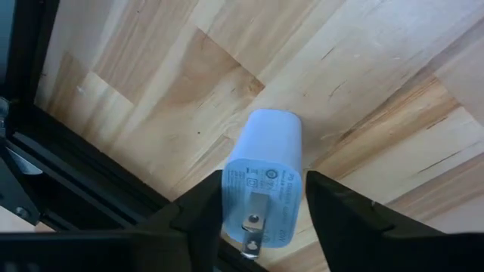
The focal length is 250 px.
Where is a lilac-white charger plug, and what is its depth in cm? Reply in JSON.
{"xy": [264, 163], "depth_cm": 8.0}
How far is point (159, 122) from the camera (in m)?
0.132
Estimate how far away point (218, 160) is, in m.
0.136
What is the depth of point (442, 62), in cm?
9.0
